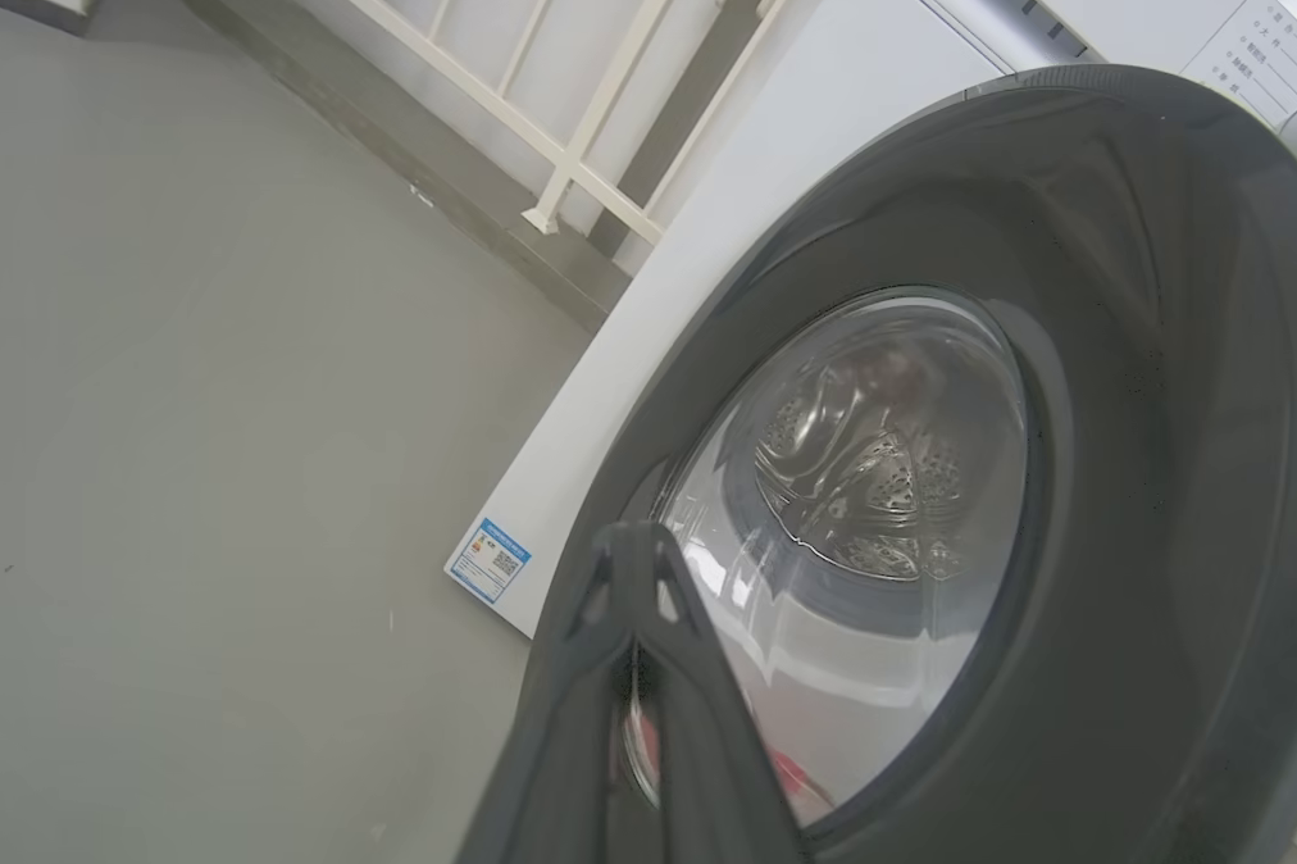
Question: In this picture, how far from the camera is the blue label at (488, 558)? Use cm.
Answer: Looks like 73.2 centimetres.

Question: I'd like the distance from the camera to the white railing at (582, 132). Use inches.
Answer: 53.5 inches.

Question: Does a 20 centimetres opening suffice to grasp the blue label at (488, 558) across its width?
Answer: yep

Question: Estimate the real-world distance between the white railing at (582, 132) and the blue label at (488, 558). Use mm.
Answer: I get 1024 millimetres.

